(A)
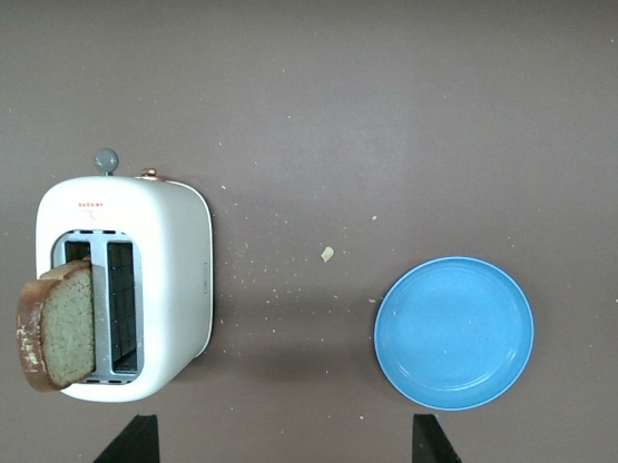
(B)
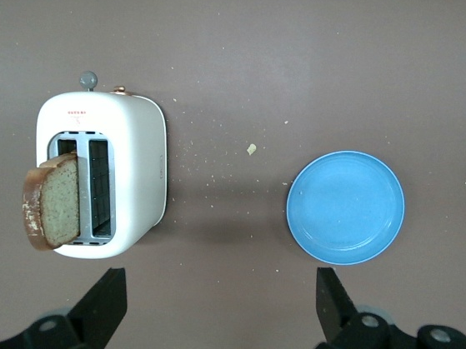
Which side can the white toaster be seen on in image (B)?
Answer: Left.
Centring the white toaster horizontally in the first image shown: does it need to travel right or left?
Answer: Right.
